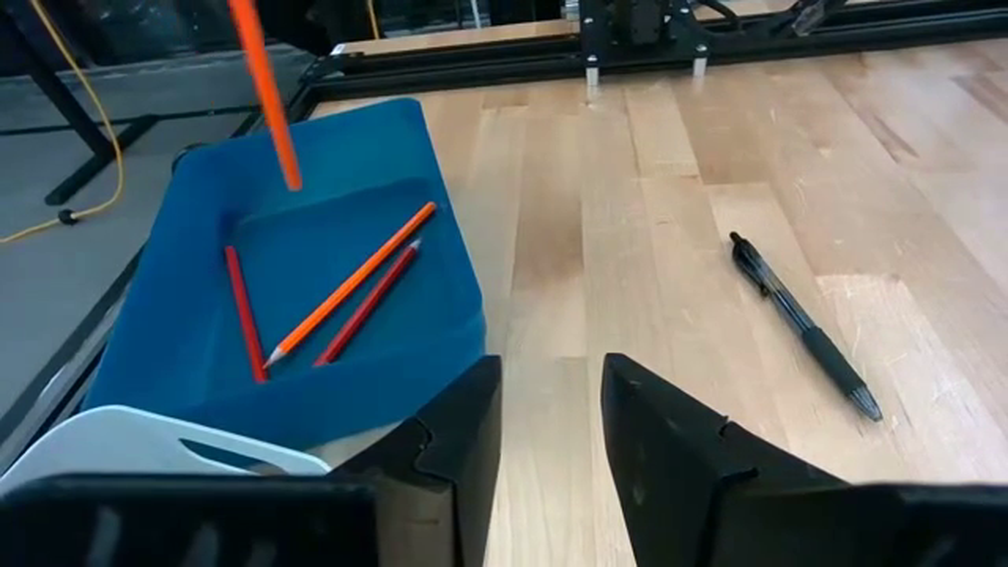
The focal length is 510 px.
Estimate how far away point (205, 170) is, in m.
0.386
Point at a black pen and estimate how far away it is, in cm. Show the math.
Pixel: (747, 259)
Edges: (730, 238), (879, 419)
Apparent size = sqrt((879 - 730)^2 + (419 - 238)^2) = 234 px
Real size: about 13.3 cm
Distance = focal length * real size / apparent size = 510 * 13.3 / 234 = 29.0 cm
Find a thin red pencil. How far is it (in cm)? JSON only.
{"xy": [403, 260], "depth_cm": 35.8}
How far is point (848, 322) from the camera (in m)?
0.286
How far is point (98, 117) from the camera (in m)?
2.595
